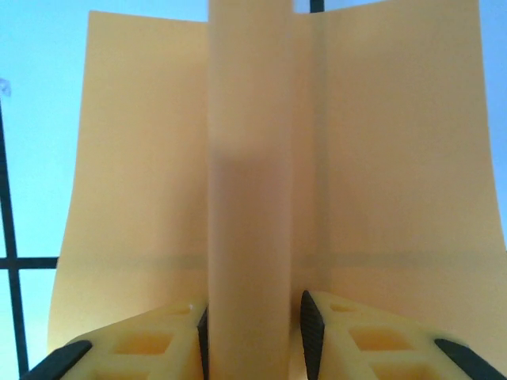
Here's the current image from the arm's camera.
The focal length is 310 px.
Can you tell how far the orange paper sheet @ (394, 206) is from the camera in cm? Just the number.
9.2

